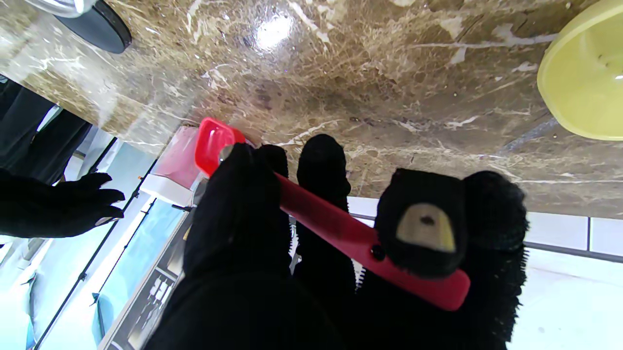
Checking: how far is point [589, 72] from my camera right now? No need to be exact. 0.15 m
How far away from the viewer does point [253, 63] sit? No need to be exact. 0.27 m
Estimate how far from the lens point [183, 239] is. No need to be exact. 1.00 m
I'm wondering how far point [286, 119] is from point [460, 61]. No need to be exact. 0.21 m
If you measured straight from point [253, 63] to point [589, 72] with a ruler, what would you get? No need to be exact. 0.26 m
